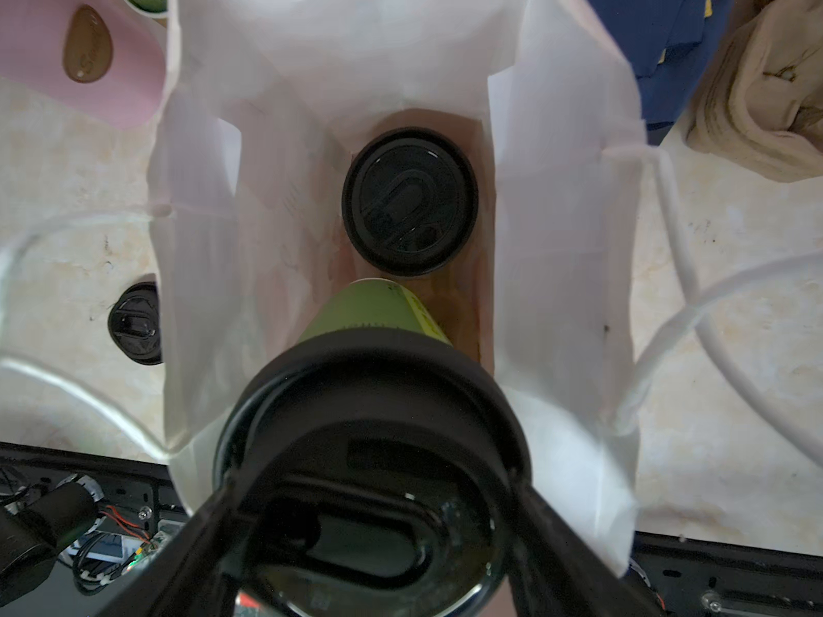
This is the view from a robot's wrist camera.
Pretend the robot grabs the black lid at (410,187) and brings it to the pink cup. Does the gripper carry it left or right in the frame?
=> left
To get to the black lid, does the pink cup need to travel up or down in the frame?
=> down
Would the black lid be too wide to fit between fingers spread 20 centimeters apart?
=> No
